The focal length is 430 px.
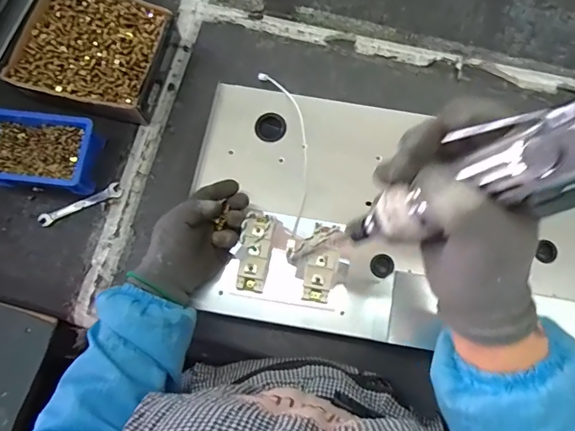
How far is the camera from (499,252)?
0.762ft

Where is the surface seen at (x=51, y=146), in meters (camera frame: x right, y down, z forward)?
(-0.332, -0.097, 0.638)

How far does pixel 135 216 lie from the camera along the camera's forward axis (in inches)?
25.18

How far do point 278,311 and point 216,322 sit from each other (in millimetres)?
95

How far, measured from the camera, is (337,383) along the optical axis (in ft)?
1.45

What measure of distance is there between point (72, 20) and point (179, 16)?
0.16 m

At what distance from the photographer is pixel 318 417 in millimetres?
320

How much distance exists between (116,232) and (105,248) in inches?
1.04

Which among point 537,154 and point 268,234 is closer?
point 537,154

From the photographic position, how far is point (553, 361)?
10.88 inches

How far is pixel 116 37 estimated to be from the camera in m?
0.67

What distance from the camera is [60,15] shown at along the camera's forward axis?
0.67 metres

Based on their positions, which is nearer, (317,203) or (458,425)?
(458,425)

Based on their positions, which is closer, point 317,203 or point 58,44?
point 317,203

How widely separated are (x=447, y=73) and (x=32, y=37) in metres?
0.62

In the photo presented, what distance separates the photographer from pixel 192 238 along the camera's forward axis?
1.636ft

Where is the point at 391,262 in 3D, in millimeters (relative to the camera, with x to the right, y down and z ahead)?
(130, 58, 532)

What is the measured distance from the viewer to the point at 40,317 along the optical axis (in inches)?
24.33

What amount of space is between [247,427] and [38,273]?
47.4 centimetres

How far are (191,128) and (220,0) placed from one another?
0.24 m

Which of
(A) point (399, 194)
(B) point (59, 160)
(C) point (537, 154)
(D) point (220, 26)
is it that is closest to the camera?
(C) point (537, 154)

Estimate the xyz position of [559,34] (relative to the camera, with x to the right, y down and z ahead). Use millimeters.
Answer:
(441, -294, 674)

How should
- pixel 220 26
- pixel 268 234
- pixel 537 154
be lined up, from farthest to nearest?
pixel 220 26 > pixel 268 234 > pixel 537 154
